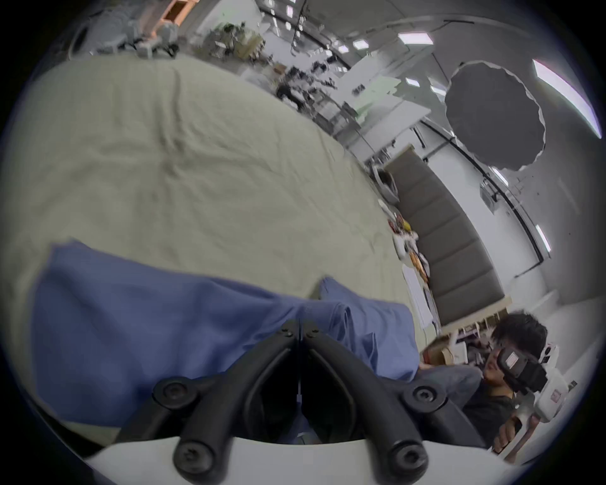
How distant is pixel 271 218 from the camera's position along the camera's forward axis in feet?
0.734

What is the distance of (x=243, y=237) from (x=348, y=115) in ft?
13.604

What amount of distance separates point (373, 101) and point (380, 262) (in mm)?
4156

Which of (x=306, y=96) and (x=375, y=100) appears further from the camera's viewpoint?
(x=306, y=96)

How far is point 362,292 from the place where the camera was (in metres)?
0.283

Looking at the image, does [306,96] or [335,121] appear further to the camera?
[335,121]

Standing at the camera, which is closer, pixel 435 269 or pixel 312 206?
pixel 312 206

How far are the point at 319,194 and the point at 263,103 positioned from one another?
1.454 feet

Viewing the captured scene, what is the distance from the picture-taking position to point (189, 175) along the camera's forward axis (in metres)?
0.165

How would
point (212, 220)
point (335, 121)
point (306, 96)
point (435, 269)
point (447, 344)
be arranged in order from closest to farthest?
1. point (212, 220)
2. point (435, 269)
3. point (447, 344)
4. point (306, 96)
5. point (335, 121)

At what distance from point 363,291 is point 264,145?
1.087 ft

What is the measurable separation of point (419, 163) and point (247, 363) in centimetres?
132.3

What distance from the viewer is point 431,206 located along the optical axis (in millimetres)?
837

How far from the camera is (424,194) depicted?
2.902ft

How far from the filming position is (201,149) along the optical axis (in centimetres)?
19.5

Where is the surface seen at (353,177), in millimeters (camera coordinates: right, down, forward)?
(202, -265, 672)

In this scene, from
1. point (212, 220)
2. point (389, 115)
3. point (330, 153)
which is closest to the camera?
point (212, 220)

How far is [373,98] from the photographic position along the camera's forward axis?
285.5 cm

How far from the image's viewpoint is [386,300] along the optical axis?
0.330 metres

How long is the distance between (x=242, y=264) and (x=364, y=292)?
0.696ft

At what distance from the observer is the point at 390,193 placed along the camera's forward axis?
0.906 meters

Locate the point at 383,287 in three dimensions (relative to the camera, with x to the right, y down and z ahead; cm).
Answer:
(17.1, 9.5, 35.1)

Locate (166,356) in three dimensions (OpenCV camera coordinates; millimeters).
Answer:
(-95, 79, 85)
